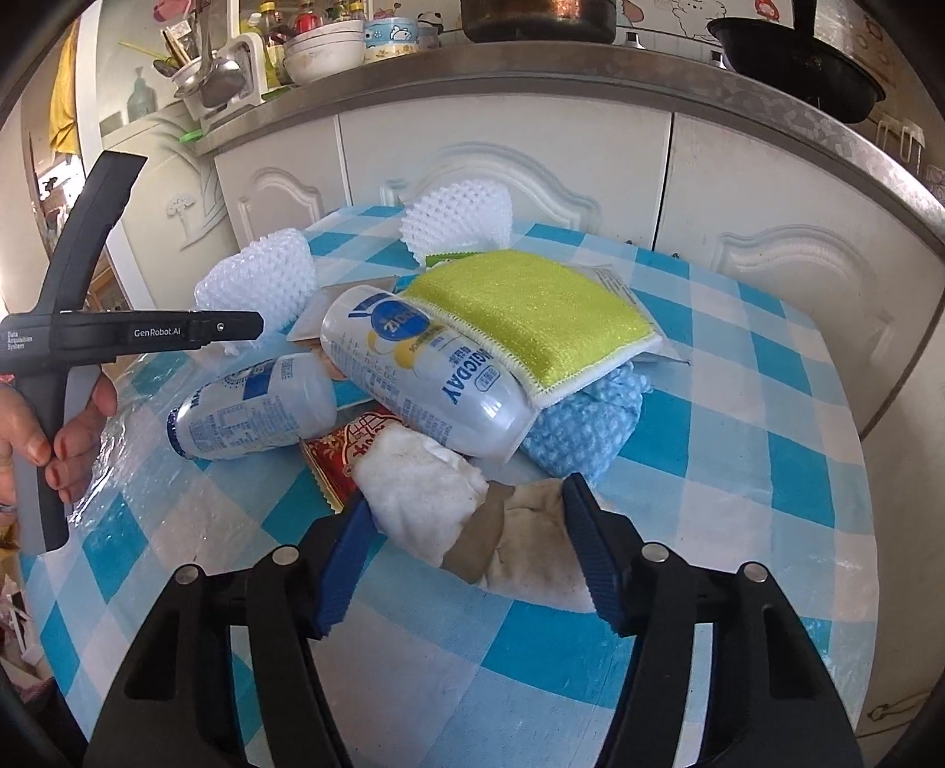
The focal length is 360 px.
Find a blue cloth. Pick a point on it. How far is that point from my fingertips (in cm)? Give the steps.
Where the fingertips would meet: at (478, 491), depth ≈ 12.9 cm
Blue cloth: at (582, 433), depth ≈ 14.3 cm
Ahead = object depth − fingertip depth = 14.3 − 12.9 = 1.4 cm
Right of the fingertips ≈ 4.2 cm
Down from the fingertips ≈ -2.0 cm
Distance = √(ahead² + right² + down²) = √(1.4² + 4.2² + (-2.0)²) = 4.9 cm
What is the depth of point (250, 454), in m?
0.166
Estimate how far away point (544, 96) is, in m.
0.268
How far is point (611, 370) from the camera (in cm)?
14.6
